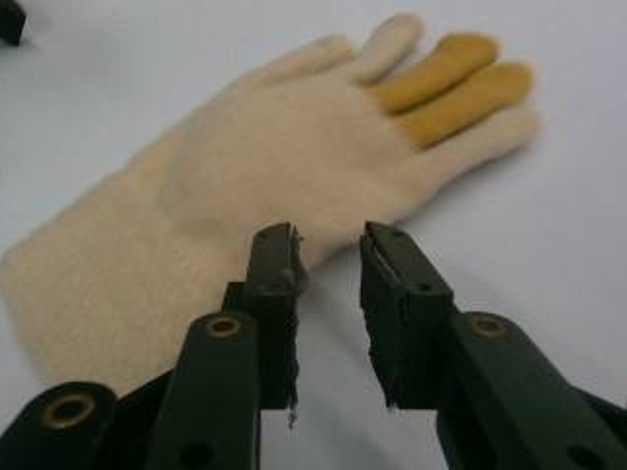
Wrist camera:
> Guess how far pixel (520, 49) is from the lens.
Around 19.0 cm
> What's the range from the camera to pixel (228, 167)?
Around 12.4 cm
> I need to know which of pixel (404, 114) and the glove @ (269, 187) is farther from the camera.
Pixel (404, 114)
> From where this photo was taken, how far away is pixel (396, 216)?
Around 13.5 cm
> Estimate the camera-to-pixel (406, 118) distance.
Around 15.1 cm
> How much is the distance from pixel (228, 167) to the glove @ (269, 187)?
Around 1.3 cm
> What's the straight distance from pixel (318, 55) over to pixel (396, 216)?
Around 7.7 cm
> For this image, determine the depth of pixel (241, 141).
Around 12.7 cm
